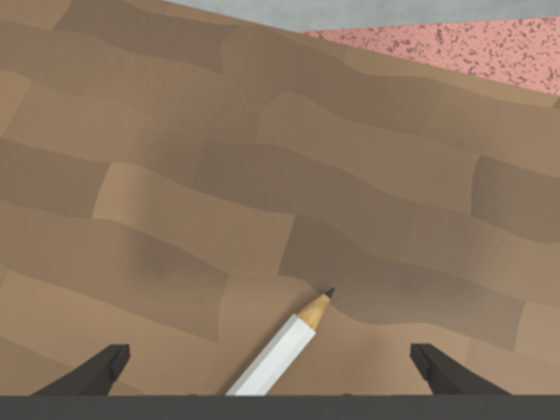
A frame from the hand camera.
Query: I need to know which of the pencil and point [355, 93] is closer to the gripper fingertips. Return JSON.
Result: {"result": "pencil"}
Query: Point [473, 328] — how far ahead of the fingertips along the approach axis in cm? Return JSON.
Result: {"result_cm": 2.0}
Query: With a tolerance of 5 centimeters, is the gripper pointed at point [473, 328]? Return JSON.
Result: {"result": false}
